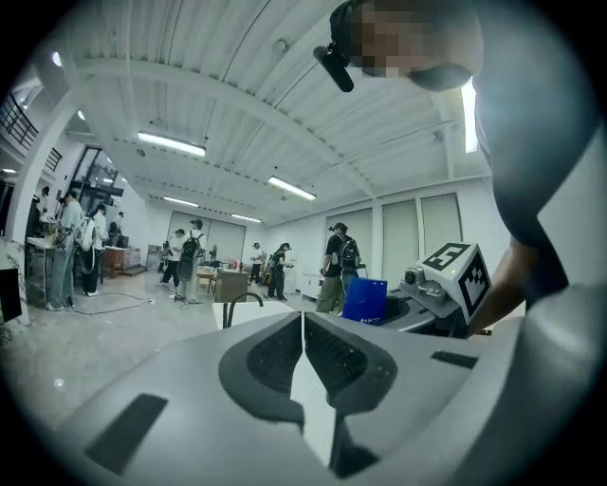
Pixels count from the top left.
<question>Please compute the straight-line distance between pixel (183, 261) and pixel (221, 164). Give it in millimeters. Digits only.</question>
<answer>2229</answer>
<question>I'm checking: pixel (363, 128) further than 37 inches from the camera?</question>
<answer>yes</answer>
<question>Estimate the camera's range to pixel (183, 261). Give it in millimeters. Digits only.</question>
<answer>2415</answer>
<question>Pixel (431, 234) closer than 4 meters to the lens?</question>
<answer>yes</answer>
